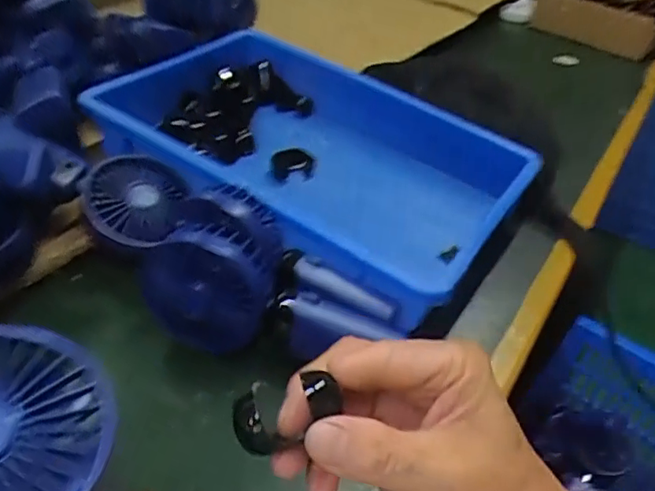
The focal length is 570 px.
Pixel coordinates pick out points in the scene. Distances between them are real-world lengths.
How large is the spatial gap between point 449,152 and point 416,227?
0.102 m

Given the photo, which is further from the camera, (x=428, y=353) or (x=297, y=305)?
(x=297, y=305)

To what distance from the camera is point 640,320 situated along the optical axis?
5.062ft

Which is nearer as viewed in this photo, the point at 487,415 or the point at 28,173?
the point at 487,415

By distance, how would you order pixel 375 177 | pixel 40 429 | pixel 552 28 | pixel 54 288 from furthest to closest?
pixel 552 28 > pixel 375 177 > pixel 54 288 > pixel 40 429

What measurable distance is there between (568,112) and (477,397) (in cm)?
109.1

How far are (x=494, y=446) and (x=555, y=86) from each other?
99.7 cm

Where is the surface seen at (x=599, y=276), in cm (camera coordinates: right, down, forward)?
(76.1, 8.7, 158.3)

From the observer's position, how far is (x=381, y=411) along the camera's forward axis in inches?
10.28

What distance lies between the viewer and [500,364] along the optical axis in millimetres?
430

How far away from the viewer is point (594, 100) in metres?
1.138

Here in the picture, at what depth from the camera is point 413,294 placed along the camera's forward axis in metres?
0.390

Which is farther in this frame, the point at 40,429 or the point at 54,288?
the point at 54,288

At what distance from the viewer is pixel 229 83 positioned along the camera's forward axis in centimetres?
63.7

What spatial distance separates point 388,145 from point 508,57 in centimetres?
44.3

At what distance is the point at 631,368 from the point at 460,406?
0.825 meters

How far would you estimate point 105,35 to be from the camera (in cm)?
57.0

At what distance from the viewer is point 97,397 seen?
0.720 ft

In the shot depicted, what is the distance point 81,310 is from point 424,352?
30.2cm

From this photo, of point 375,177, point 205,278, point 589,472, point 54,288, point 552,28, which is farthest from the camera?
point 552,28

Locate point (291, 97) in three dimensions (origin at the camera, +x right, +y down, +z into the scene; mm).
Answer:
(-41, -169, 648)

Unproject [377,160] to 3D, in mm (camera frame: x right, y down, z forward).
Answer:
(52, -88, 587)

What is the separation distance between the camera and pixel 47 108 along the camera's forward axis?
17.97 inches
